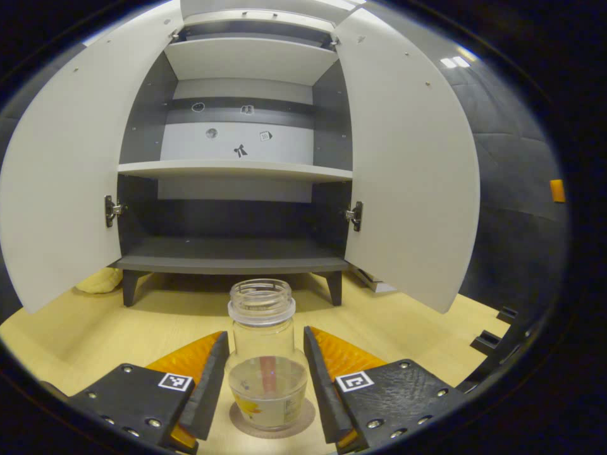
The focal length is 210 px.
[request] Does this frame include the open cabinet? True or false?
[reply] True.
